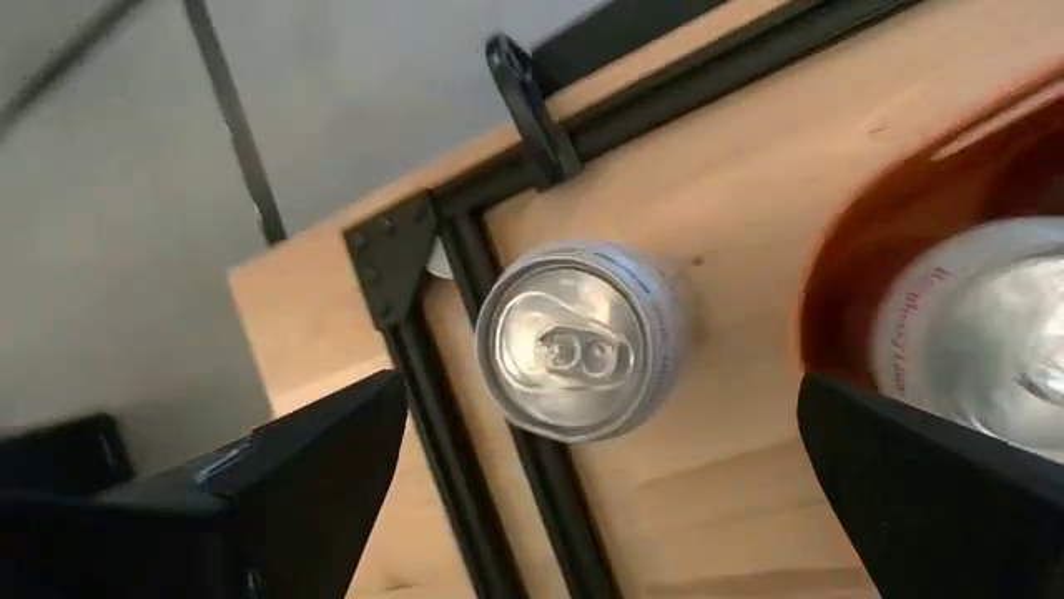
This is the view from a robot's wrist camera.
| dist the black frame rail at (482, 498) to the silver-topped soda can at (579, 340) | 19.3 cm. |
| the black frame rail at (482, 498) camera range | 30.4 cm. |
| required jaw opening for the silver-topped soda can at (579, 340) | 5.4 cm. |
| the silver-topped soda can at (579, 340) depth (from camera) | 14.4 cm. |
